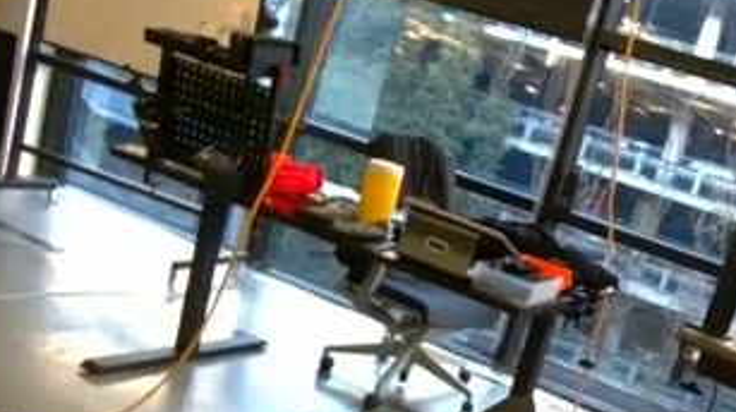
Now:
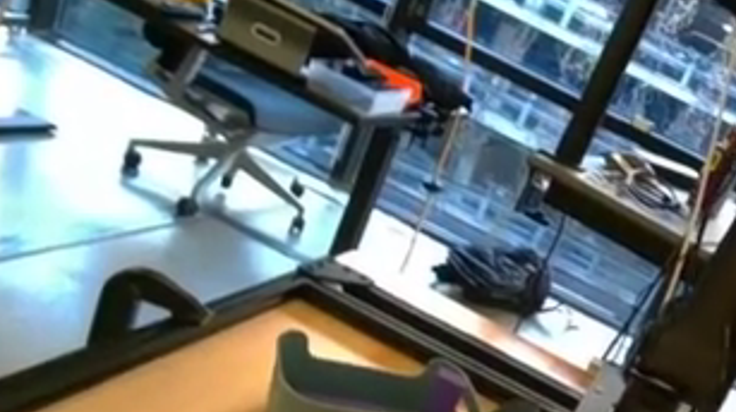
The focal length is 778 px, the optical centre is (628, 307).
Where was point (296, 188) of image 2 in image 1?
[463, 375]
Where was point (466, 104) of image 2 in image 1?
[612, 283]
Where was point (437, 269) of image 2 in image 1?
out of view
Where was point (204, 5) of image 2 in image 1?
[386, 227]
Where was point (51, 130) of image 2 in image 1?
[263, 346]
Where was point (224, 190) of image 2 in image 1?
[402, 383]
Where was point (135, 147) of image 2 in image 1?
[328, 353]
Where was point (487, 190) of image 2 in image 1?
[636, 355]
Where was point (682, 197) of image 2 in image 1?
out of view
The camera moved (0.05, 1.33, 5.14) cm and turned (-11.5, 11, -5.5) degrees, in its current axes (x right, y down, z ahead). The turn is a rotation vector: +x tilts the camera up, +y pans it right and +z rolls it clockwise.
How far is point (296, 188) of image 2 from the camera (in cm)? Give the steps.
Same point in image 1: (463, 375)
Lens distortion: small
Without the rotation = (463, 375) rotated by (11.5, -11, 5.5) degrees = (298, 193)
Parallax in y = 193 − 188 = 5 px, too small to triangulate
Depth ≈ 326.7 cm
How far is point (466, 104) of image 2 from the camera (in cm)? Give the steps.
Same point in image 1: (612, 283)
Lens distortion: small
Without the rotation = (612, 283) rotated by (11.5, -11, 5.5) degrees = (468, 112)
Parallax in y = 112 − 104 = 8 px, too small to triangulate
Depth ≈ 247.6 cm
